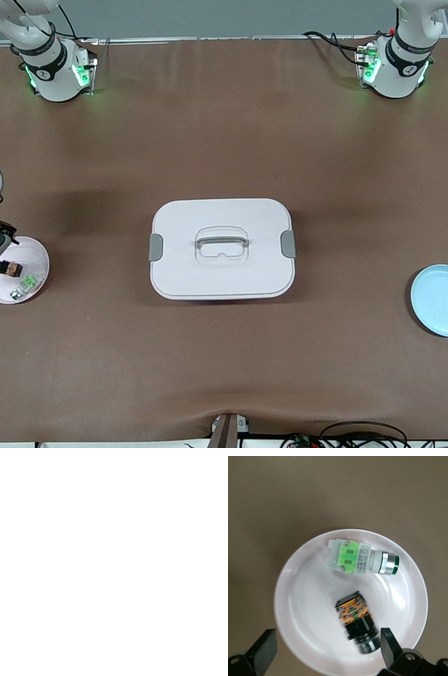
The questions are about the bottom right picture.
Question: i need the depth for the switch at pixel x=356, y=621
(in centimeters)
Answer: Somewhere near 20.3 cm.

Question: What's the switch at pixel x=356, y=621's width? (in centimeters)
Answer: It's about 3.3 cm across.

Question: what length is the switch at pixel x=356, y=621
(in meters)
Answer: My estimate is 0.069 m.

